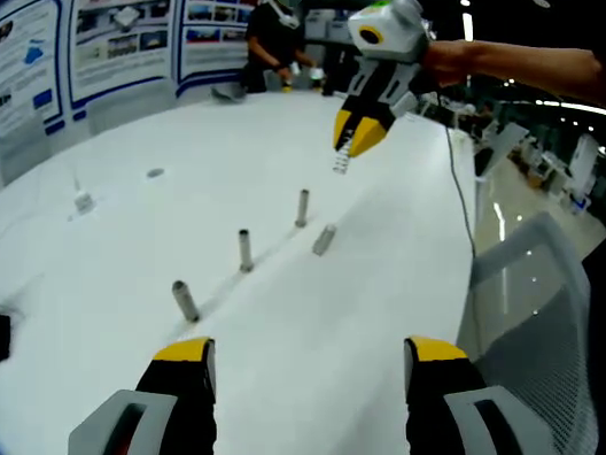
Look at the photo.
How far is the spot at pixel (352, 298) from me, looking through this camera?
273 mm, roughly.
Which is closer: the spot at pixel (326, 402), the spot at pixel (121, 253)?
The spot at pixel (326, 402) is closer.
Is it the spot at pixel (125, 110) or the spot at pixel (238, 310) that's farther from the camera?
I think the spot at pixel (125, 110).
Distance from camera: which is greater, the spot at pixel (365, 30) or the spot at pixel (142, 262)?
The spot at pixel (142, 262), it's more distant.
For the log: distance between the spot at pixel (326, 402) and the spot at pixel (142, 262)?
272 mm
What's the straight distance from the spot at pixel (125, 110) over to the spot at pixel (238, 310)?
Best guess: 997 mm.
